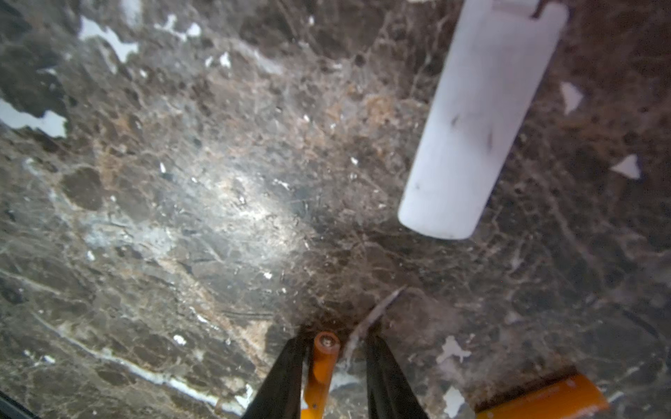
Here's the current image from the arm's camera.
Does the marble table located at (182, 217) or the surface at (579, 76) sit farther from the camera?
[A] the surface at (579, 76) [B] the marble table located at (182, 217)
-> [B] the marble table located at (182, 217)
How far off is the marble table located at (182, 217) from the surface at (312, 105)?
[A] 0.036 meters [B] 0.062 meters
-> [B] 0.062 meters
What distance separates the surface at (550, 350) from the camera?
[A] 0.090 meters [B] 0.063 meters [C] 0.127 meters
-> [A] 0.090 meters
